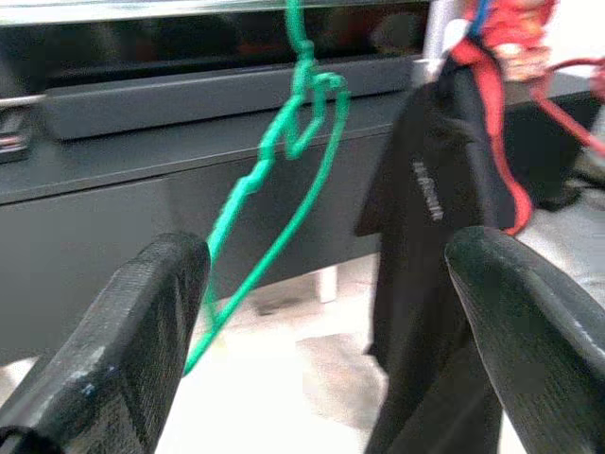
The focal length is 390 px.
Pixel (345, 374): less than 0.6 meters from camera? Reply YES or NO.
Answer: NO.
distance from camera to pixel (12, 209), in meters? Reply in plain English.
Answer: In this image, the depth of pixel (12, 209) is roughly 0.559 meters.
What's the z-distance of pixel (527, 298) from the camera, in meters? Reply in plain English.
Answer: Pixel (527, 298) sits 0.070 meters from the camera.
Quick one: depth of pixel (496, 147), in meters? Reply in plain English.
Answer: Pixel (496, 147) sits 0.316 meters from the camera.
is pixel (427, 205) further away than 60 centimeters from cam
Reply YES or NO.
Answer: NO.
